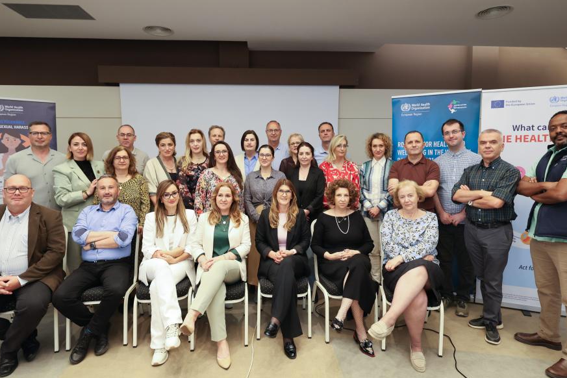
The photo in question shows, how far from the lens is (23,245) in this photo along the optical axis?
8.26 feet

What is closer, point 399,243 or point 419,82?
point 399,243

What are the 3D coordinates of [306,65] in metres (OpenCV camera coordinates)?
(0.44, -2.37, 6.10)

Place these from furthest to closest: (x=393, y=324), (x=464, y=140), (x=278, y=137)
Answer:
(x=278, y=137) > (x=464, y=140) > (x=393, y=324)

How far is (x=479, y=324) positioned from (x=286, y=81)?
14.2 feet

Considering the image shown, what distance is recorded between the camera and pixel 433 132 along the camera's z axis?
3769 millimetres

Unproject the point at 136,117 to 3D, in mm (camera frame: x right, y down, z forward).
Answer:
(-2470, -1195, 5314)

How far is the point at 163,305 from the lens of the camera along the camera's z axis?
8.00ft

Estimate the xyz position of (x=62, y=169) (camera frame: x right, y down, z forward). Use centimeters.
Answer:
(-218, -19, 311)

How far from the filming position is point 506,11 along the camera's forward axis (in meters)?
4.14

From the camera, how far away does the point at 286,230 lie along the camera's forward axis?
297cm

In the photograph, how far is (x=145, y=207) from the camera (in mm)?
3143

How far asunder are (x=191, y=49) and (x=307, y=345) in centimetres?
533

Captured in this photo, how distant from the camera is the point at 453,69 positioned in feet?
20.8

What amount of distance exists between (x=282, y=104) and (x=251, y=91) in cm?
57

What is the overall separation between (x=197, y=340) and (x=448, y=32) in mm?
5377

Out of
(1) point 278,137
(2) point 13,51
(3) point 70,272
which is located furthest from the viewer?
(2) point 13,51

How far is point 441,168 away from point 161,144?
3003mm

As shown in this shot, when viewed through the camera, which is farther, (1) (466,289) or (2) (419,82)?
(2) (419,82)

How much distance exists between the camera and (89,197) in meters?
3.15

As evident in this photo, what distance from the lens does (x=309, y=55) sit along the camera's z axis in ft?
19.9

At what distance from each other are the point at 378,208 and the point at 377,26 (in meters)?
2.94

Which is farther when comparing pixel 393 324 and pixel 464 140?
pixel 464 140
